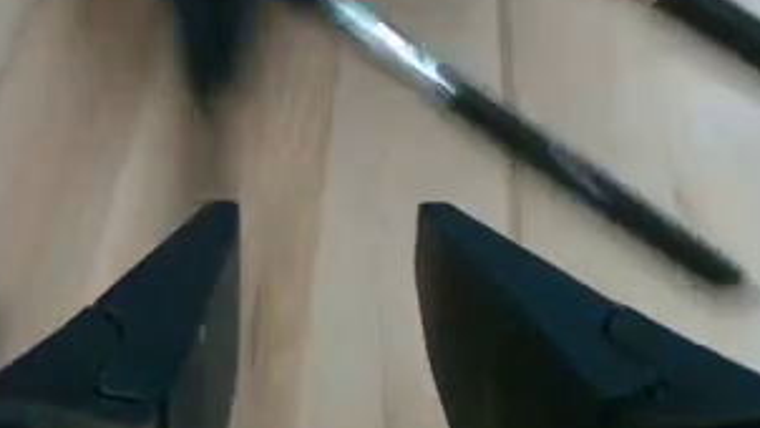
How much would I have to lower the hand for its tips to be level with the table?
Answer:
56 mm
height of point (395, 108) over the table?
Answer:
0 mm
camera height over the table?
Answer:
150 mm
